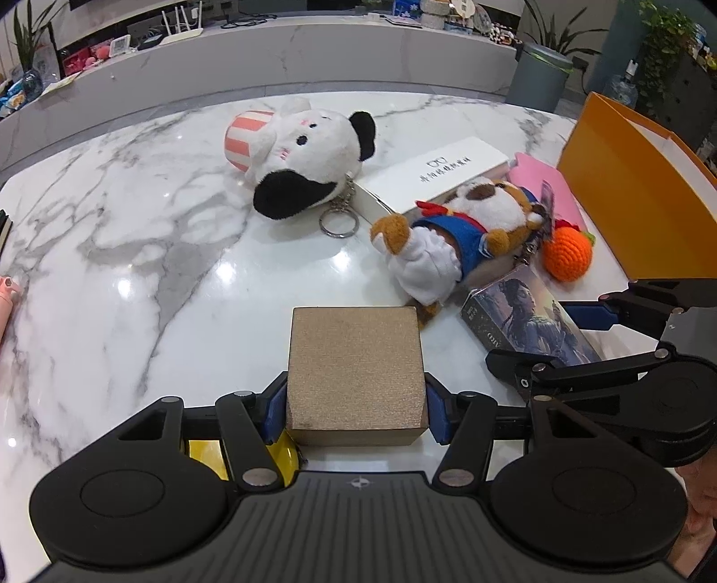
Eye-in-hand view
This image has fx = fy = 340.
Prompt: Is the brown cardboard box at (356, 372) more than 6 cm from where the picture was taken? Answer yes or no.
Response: Yes

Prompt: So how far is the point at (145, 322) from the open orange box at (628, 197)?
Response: 41.6 cm

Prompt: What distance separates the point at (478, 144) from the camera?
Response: 28.0 cm

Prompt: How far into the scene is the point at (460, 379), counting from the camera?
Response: 18.8 cm

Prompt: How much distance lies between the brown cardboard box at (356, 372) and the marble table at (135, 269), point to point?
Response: 19.4 cm

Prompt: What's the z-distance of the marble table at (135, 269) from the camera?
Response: 21.1 cm

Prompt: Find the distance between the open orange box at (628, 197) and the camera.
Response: 23.2 cm

